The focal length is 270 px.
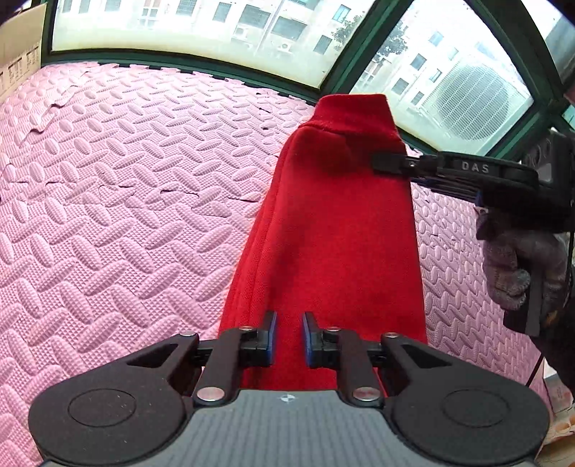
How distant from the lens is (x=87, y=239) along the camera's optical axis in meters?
0.148

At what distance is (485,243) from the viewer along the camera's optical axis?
0.597 ft

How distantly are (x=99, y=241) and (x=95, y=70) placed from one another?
329 mm

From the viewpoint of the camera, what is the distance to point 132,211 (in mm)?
177

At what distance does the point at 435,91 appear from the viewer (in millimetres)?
477

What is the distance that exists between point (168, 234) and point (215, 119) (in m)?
0.180

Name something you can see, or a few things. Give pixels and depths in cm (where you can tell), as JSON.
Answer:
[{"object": "red knitted garment", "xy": [334, 223]}, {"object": "pink foam mat", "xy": [125, 216], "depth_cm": 17.3}]

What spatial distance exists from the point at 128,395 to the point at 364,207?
206mm

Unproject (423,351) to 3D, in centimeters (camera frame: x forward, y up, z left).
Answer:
(7.8, -3.3, -4.5)

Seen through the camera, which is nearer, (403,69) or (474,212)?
(403,69)

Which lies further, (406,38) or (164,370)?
(406,38)

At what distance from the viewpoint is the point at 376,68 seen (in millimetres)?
425

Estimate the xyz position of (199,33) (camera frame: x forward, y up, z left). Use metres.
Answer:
(0.320, 0.375, 0.152)

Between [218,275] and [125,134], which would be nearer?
[218,275]

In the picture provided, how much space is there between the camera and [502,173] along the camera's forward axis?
0.444ft

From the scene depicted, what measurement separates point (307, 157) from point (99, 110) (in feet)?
0.800

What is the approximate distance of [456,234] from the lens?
426mm

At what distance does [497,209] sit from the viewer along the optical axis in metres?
0.159
